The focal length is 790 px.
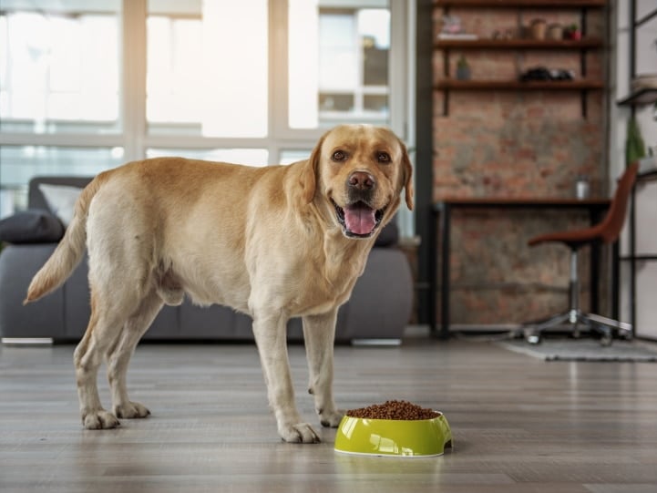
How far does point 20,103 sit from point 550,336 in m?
4.41

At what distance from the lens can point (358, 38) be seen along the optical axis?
20.8 ft

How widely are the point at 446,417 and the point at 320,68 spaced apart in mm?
4394

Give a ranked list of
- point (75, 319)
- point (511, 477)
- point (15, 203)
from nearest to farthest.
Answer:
point (511, 477), point (75, 319), point (15, 203)

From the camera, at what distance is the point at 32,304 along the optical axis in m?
4.78

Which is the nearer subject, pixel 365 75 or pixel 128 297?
pixel 128 297

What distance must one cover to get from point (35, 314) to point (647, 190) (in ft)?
14.0

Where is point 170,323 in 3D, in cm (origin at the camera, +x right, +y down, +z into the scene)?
(-97, 47, 489)

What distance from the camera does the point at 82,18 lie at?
6193mm

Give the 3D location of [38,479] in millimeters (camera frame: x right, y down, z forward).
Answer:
(-581, 468, 1588)

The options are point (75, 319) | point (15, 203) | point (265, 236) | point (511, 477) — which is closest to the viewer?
point (511, 477)

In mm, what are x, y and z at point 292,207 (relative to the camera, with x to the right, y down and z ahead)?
(-93, -102, 2068)

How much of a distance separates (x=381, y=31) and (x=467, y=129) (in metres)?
1.07

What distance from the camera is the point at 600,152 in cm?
623

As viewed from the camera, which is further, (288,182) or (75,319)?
(75,319)

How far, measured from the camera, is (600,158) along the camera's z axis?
6.24 metres

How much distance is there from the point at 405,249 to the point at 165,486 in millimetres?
4657

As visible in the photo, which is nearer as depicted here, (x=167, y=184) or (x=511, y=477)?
(x=511, y=477)

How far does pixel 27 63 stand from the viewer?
622 centimetres

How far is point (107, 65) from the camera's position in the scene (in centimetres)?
625

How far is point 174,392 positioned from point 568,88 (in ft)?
14.5

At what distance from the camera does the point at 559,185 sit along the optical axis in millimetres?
6193

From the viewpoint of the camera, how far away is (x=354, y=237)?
1945mm
